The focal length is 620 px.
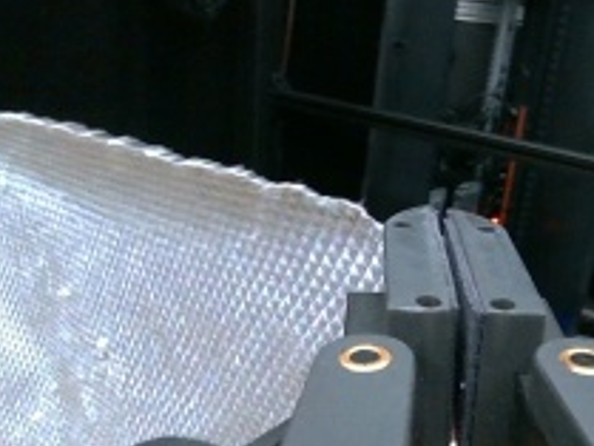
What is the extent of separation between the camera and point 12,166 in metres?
0.225

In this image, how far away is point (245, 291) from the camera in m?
0.162

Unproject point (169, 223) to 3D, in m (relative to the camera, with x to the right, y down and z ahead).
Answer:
(-0.035, 0.000, 0.180)

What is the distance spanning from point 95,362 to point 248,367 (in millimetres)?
62

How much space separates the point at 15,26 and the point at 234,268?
1.248 meters

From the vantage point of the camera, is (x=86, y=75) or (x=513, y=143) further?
(x=86, y=75)

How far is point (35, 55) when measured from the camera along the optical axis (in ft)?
4.203

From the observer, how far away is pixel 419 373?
79 mm

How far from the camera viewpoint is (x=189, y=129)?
154.4cm

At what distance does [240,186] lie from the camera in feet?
0.519

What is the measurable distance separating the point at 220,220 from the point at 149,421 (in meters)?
0.068

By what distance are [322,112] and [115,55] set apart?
1.494ft

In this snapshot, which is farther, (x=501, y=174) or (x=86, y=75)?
(x=501, y=174)

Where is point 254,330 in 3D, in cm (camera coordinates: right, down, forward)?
(-1.0, 2.8, 16.2)

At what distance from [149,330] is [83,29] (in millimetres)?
1278

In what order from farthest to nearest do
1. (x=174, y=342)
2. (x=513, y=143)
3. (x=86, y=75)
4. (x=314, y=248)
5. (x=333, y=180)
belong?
(x=333, y=180) > (x=86, y=75) > (x=513, y=143) > (x=174, y=342) > (x=314, y=248)

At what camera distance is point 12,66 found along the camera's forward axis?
1.260 meters

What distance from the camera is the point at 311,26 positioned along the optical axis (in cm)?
154.2

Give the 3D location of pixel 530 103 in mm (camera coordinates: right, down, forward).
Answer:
(767, -394, 1957)

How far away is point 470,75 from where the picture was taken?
198.5 centimetres

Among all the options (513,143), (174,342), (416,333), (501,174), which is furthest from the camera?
(501,174)

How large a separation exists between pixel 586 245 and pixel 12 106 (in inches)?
52.64
